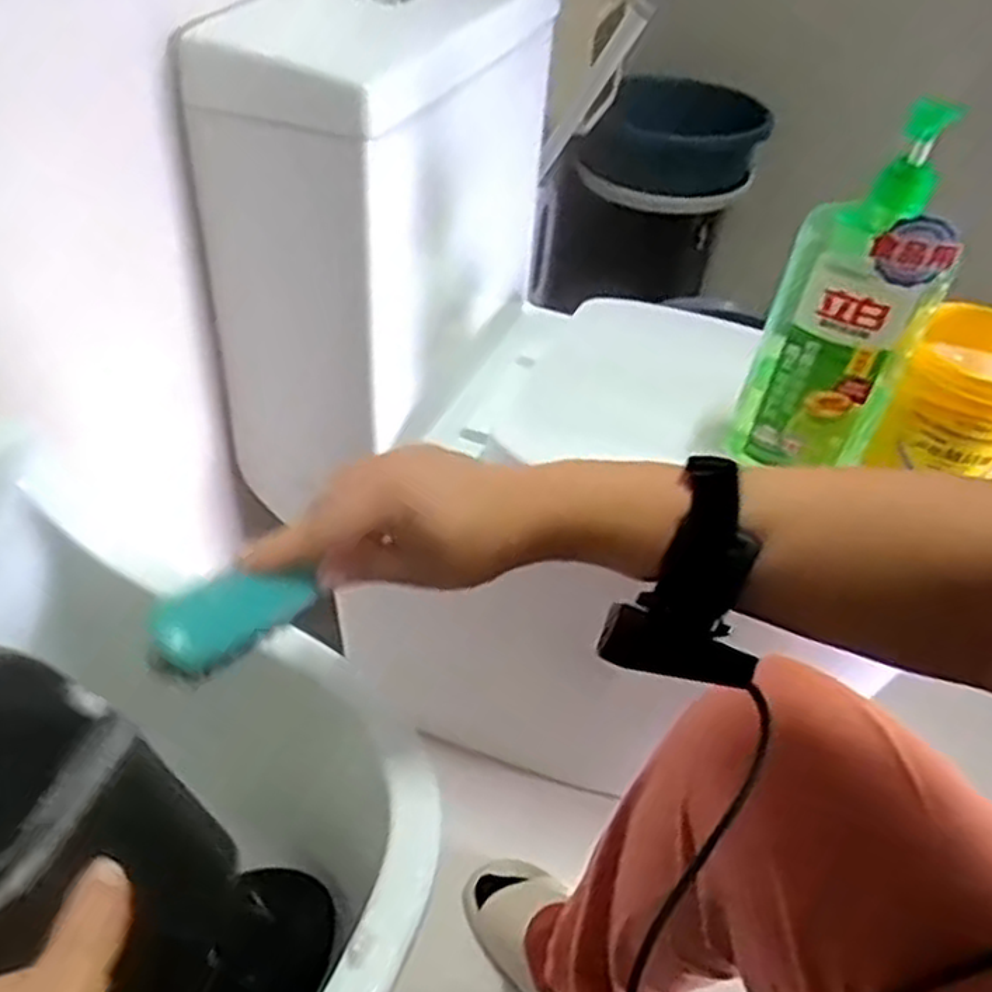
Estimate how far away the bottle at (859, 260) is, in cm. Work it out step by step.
Edges: (932, 98), (798, 464)
True span ≈ 28.8 cm
Apparent span = √((932 - 798)² + (464 - 98)²) = 390 px
Focal length ≈ 940 px
Distance = focal length × true span / apparent span = 940 × 28.8 / 390 = 69.4 cm
